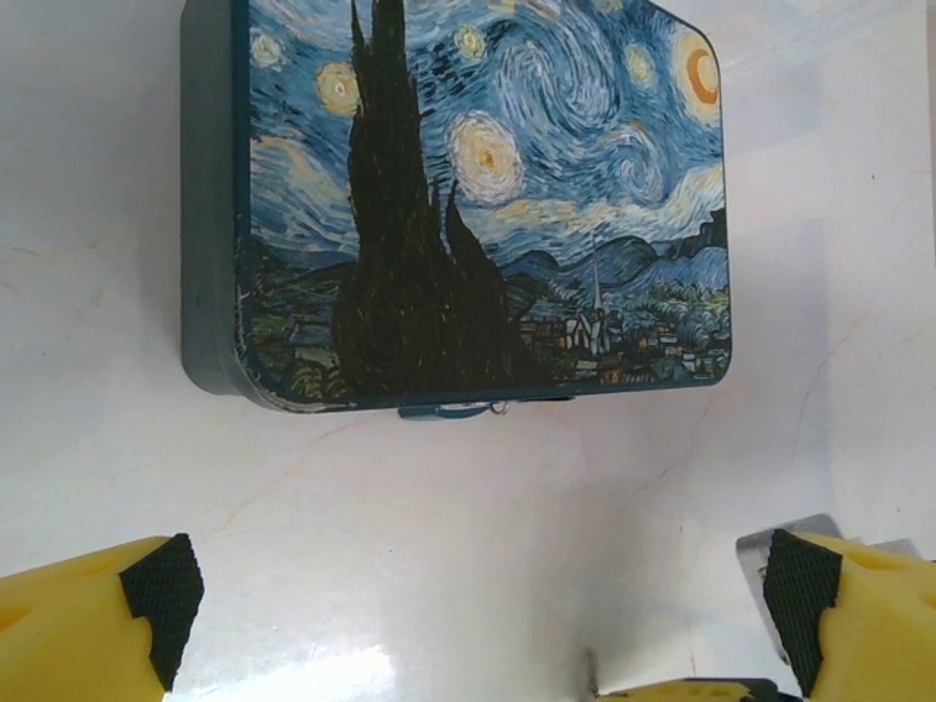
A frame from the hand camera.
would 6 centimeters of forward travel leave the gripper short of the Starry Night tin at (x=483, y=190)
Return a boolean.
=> True
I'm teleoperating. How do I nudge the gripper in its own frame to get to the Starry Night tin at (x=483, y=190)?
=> Right: 0.1 centimeters / up: 4.5 centimeters / forward: 7.8 centimeters
